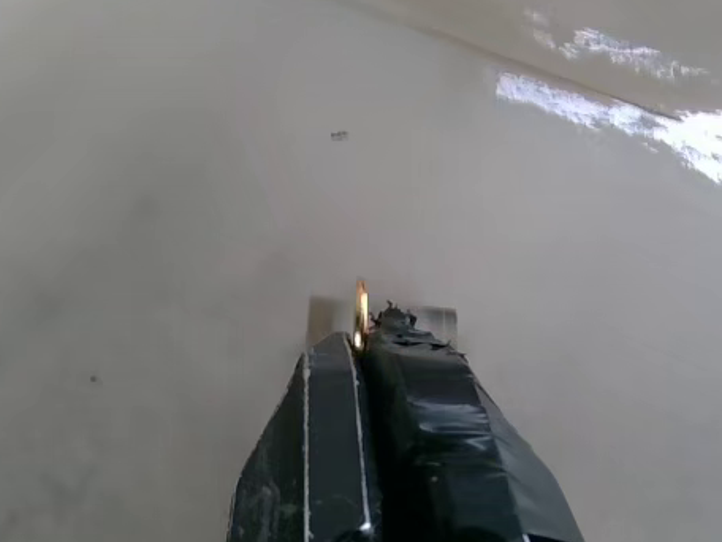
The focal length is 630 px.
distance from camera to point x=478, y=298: 14 cm
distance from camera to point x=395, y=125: 17 cm
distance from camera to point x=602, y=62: 19 cm
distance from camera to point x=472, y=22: 19 cm
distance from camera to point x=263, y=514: 6 cm
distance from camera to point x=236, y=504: 6 cm
